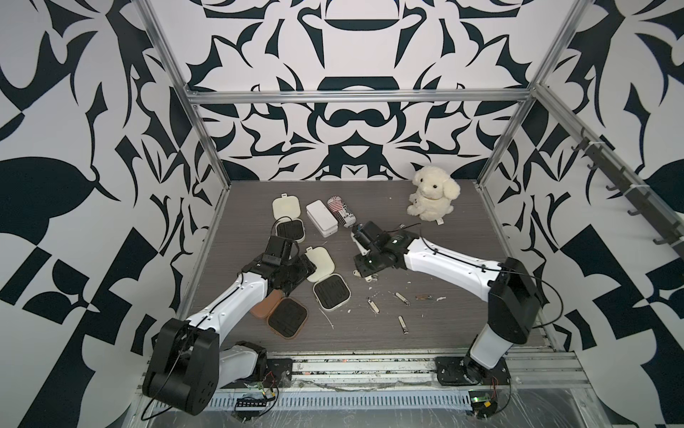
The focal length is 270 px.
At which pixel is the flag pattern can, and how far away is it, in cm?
(347, 217), 106.2 cm
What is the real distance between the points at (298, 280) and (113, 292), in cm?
44.9
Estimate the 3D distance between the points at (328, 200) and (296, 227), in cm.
17.7
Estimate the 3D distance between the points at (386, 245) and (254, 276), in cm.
30.4
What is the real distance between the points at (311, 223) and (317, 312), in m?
0.35
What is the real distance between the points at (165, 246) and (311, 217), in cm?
49.3
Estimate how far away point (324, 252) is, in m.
0.96
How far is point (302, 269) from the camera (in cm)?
78.1
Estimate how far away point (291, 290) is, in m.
0.81
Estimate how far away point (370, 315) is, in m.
0.87
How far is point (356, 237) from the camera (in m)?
0.69
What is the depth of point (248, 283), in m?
0.57
